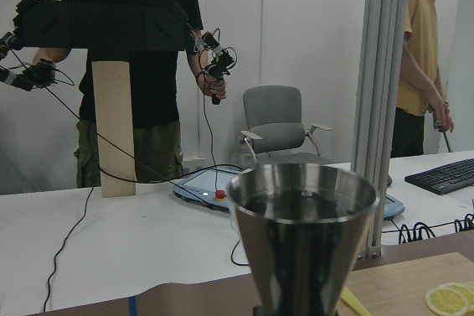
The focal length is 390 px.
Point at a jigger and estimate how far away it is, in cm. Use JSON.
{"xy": [319, 235], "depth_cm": 18.7}
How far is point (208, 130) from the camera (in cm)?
257.4
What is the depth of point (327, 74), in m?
2.84
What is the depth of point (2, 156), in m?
2.14
